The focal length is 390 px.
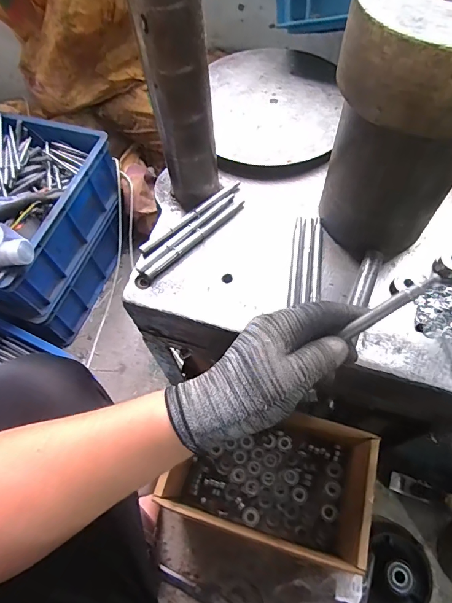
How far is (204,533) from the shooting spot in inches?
29.34

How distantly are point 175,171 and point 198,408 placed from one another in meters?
0.315

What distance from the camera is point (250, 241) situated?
48.8 cm

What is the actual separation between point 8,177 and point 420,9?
87.1 cm

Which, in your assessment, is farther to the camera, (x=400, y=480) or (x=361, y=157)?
(x=400, y=480)

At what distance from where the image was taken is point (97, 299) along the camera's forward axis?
3.171 ft

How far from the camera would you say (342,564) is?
0.541 metres

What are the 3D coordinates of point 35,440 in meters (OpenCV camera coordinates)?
(-0.146, 0.107, 0.297)

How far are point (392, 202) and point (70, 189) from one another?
0.625 metres

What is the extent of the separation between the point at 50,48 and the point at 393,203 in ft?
2.794

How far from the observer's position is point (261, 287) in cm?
45.6

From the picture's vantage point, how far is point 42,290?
77.2 cm

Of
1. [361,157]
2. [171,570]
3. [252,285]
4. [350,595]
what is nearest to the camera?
[361,157]

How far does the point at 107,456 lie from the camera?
0.283 m

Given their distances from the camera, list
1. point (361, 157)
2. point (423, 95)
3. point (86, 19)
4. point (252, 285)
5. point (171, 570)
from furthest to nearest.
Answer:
1. point (86, 19)
2. point (171, 570)
3. point (252, 285)
4. point (361, 157)
5. point (423, 95)

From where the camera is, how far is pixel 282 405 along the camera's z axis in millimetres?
279

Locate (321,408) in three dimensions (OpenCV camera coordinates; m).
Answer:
(0.194, 0.217, 0.788)

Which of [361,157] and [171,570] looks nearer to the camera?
[361,157]

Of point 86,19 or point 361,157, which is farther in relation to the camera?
point 86,19

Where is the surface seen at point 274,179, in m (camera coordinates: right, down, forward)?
(0.069, -0.172, 0.540)

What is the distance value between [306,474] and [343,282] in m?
0.439

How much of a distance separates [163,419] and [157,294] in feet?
0.642

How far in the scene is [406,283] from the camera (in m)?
0.440
